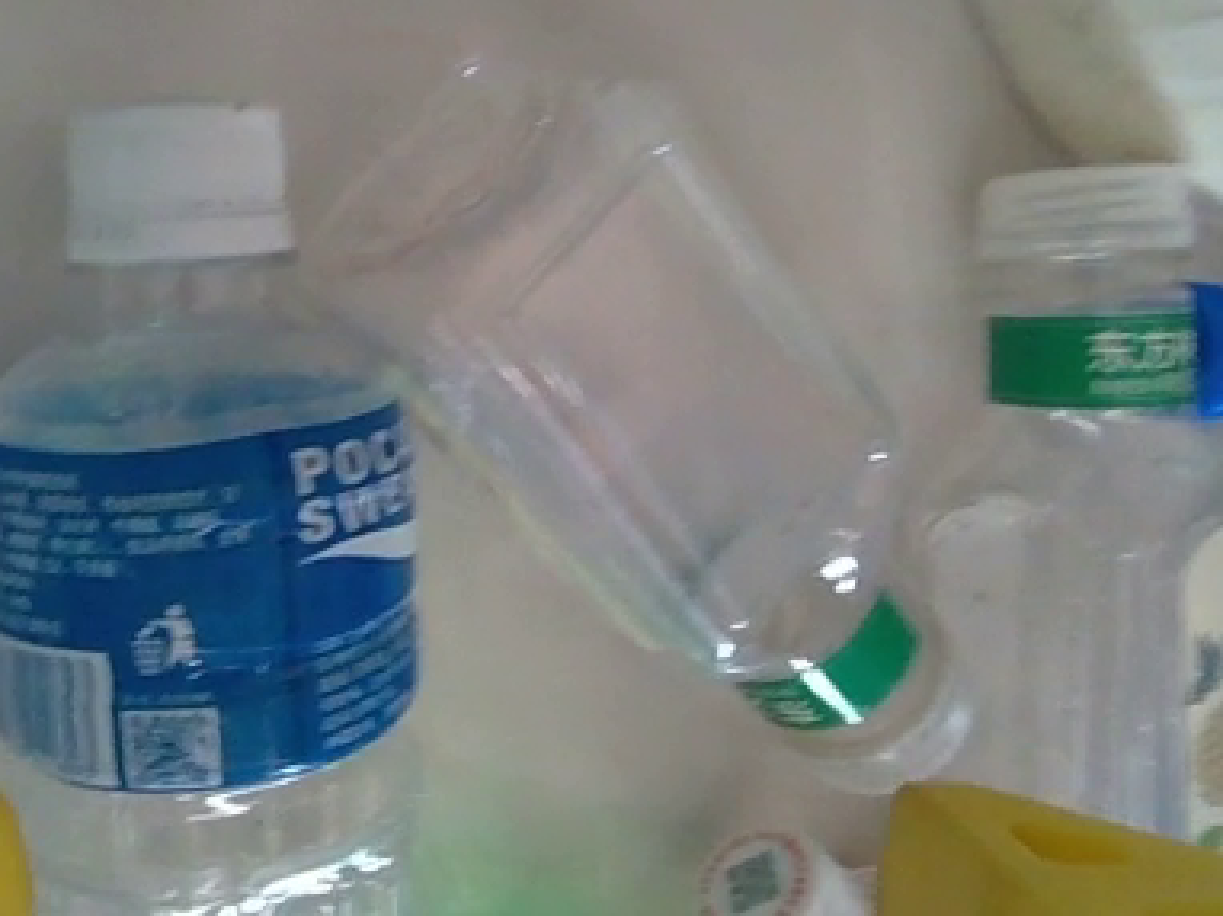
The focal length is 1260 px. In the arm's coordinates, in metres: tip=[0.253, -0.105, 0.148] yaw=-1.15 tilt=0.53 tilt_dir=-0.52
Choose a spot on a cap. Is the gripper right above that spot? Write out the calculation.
Cap: at (168, 184)
Going straight down, the gripper lands at: (208, 593)
Error right in the image ≈ 0.002 m
Error up in the image ≈ 0.051 m
Image right, in the arm's axes = (cos(yaw), sin(yaw)) = (cos(-1.15), sin(-1.15)) = (0.408, -0.913)
Image up, in the arm's axes = (-sin(yaw), cos(yaw)) = (0.913, 0.408)
Move = error right * image right + error up * image up = 0.002 * (0.408, -0.913) + 0.051 * (0.913, 0.408) = (0.047, 0.019) m
New position = tip + move = (0.253, -0.105) + (0.047, 0.019) = (0.300, -0.086) m
Distance to move = sqrt(0.047^2 + 0.019^2) = 0.051 m
Lined up (within 0.02 m)? 0.051 >= 0.02, so no
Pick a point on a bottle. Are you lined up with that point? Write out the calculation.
Bottle: at (190, 482)
Going straight down, the gripper lands at: (208, 593)
Error right in the image ≈ -0.001 m
Error up in the image ≈ 0.013 m
Image right, in the arm's axes = (cos(yaw), sin(yaw)) = (cos(-1.15), sin(-1.15)) = (0.408, -0.913)
Image up, in the arm's axes = (-sin(yaw), cos(yaw)) = (0.913, 0.408)
Move = error right * image right + error up * image up = -0.001 * (0.408, -0.913) + 0.013 * (0.913, 0.408) = (0.011, 0.006) m
New position = tip + move = (0.253, -0.105) + (0.011, 0.006) = (0.264, -0.099) m
Distance to move = sqrt(0.011^2 + 0.006^2) = 0.013 m
Lined up (within 0.02 m)? 0.013 < 0.02, so yes
